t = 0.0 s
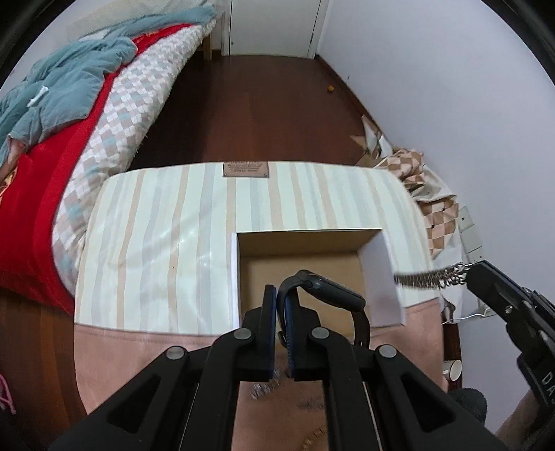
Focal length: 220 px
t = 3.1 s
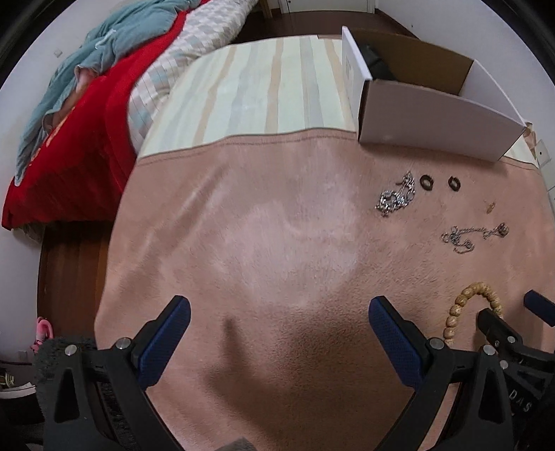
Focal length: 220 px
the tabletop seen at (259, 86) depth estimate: 22.3 centimeters
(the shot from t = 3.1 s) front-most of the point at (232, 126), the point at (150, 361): The point at (150, 361)
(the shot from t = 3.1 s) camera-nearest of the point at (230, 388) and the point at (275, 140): The point at (230, 388)
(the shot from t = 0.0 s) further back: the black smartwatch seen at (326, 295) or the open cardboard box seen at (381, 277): The open cardboard box
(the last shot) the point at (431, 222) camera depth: 14.0 centimeters
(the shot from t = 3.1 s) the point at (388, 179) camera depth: 15.7 centimeters
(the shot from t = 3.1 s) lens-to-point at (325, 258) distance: 14.7 centimeters
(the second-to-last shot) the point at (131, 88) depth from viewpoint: 41.1 centimeters
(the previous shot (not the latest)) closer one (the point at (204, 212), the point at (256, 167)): The point at (204, 212)
